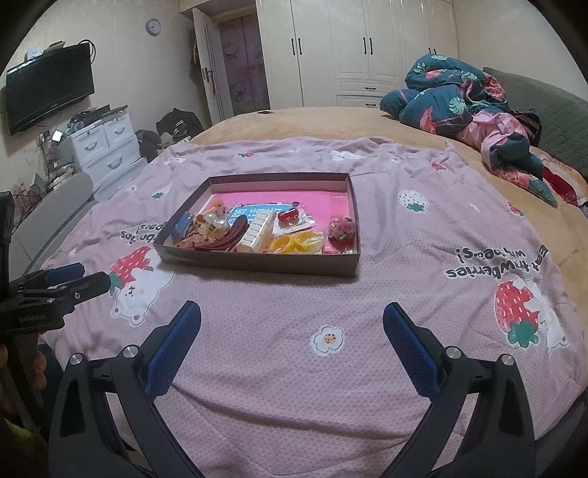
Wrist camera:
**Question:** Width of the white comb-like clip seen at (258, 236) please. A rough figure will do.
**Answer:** 36 mm

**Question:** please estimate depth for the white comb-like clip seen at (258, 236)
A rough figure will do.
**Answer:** 298 mm

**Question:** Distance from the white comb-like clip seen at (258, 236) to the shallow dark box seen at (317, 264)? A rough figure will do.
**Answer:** 88 mm

